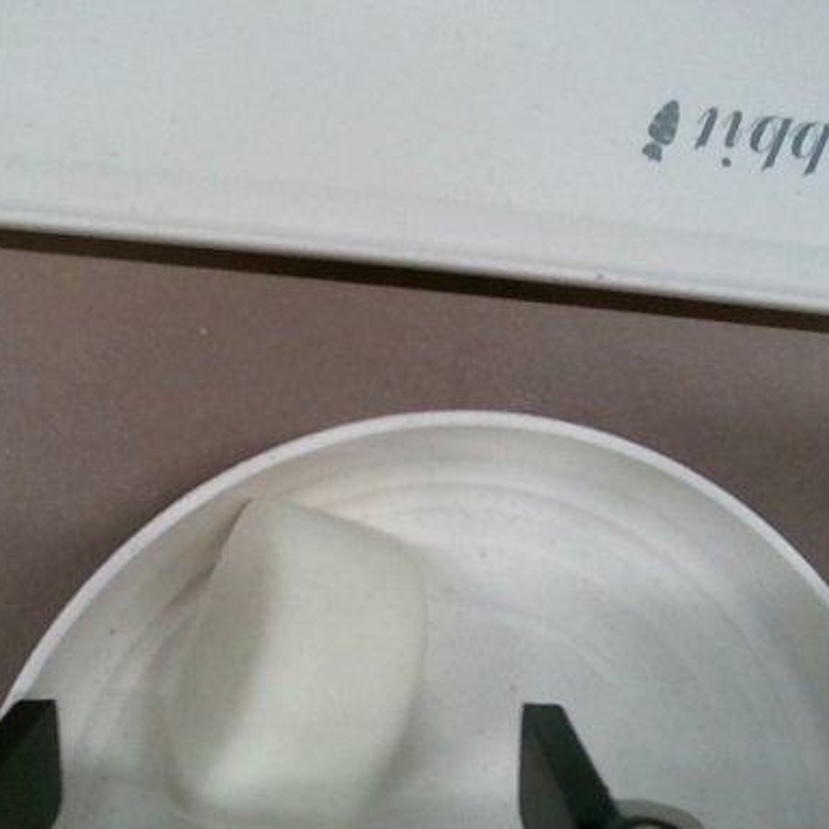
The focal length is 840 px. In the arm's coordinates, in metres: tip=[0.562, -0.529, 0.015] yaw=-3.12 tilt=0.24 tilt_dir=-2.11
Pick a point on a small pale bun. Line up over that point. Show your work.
Small pale bun: at (299, 672)
Spot straight below the gripper: (288, 757)
Gap right in the image ≈ 0.000 m
Gap up in the image ≈ 0.021 m
Image right, in the arm's axes = (cos(yaw), sin(yaw)) = (cos(-3.12), sin(-3.12)) = (-1.000, -0.022)
Image up, in the arm's axes = (-sin(yaw), cos(yaw)) = (0.022, -1.000)
Move = gap right * image right + gap up * image up = 0.000 * (-1.000, -0.022) + 0.021 * (0.022, -1.000) = (0.000, -0.021) m
Goal = tip + move = (0.562, -0.529) + (0.000, -0.021) = (0.562, -0.550) m
Length of the move = sqrt(0.000^2 + (-0.021)^2) = 0.021 m
Lined up before the move (within 0.02 m)? 0.021 >= 0.02, so no
